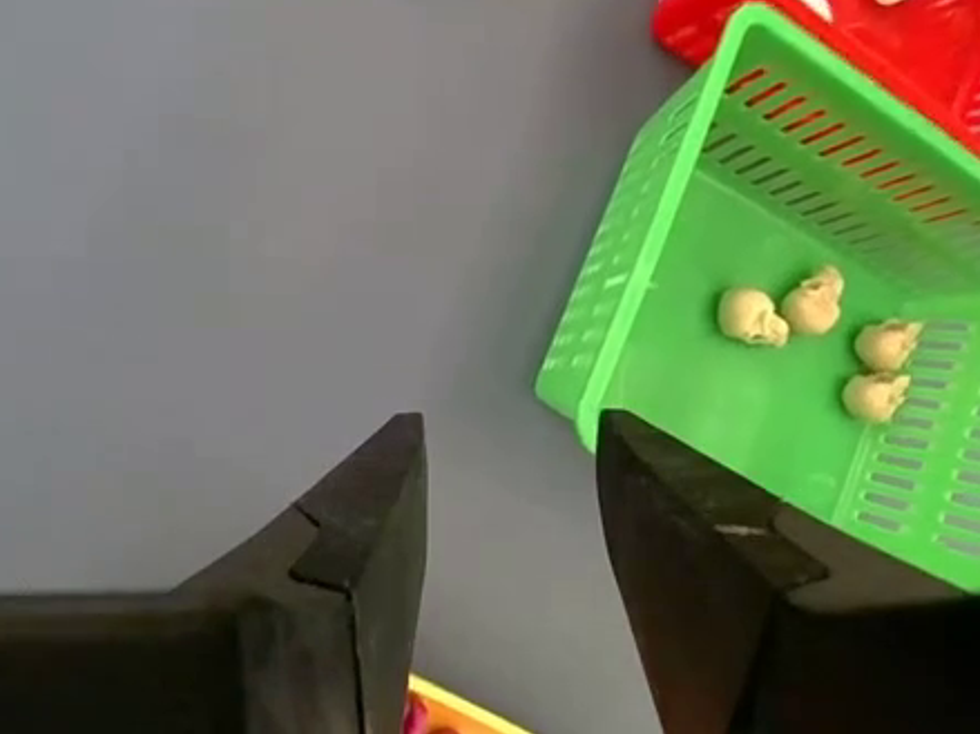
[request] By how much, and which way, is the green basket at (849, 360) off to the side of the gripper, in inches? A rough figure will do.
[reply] right 5 in
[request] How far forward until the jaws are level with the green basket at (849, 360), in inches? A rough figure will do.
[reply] 5 in
